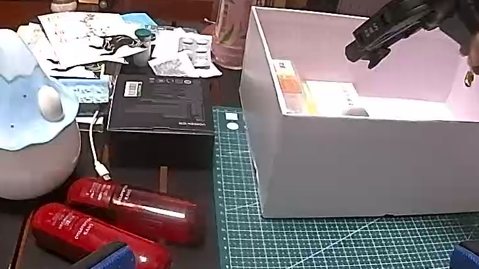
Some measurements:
Q1. Is the strip of image to the left of the white box near column 414, row 157 wider than the strip to its right?
A1. yes

Q2. Should a rope on the black box near column 159, row 121 be pulled leftwards to centre it in the frame?
A2. no

